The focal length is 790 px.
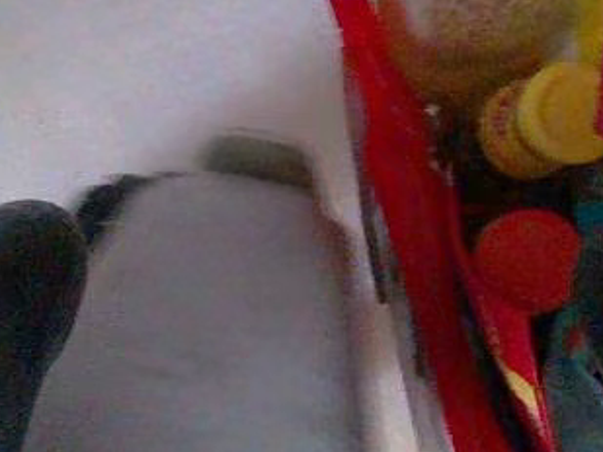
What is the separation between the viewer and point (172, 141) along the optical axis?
0.59m

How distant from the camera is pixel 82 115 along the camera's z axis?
0.59 m

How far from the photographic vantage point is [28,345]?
0.279 ft

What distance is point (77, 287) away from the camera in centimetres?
10.2

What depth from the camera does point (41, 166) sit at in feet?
1.94

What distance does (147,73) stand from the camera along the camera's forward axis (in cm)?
58.9

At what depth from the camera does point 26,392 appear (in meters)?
0.09

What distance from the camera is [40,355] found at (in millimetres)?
89
